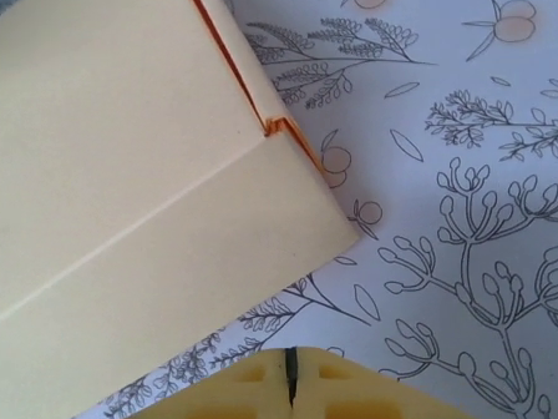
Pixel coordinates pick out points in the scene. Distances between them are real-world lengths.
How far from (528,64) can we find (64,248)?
13.8cm

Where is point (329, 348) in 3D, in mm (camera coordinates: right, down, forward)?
(14, 39, 137)

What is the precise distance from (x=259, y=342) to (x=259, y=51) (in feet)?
0.326

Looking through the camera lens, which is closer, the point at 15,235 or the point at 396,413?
the point at 396,413

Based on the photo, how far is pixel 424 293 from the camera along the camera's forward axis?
13.2 cm

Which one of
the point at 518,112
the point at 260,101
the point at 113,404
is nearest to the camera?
the point at 260,101

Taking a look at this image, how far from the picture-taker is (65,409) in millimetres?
147

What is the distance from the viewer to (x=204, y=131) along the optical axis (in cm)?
11.8

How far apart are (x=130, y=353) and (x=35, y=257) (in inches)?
1.49

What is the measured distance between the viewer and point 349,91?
156 millimetres

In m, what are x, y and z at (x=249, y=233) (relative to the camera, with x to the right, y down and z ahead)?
(-0.007, 0.006, 0.125)

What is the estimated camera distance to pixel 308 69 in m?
0.163

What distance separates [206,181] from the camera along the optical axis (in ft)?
0.376

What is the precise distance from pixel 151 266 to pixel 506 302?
0.091m

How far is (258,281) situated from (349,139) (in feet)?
0.172

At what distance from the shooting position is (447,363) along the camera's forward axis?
4.94 inches

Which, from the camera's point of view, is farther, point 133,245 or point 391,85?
point 391,85

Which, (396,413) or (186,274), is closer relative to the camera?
(396,413)

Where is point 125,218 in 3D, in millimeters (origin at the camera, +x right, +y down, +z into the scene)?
(-37, 2, 119)

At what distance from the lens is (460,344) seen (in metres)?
0.126

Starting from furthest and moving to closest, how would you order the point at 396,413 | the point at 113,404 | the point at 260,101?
the point at 113,404 > the point at 260,101 > the point at 396,413

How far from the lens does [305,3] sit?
0.561 ft
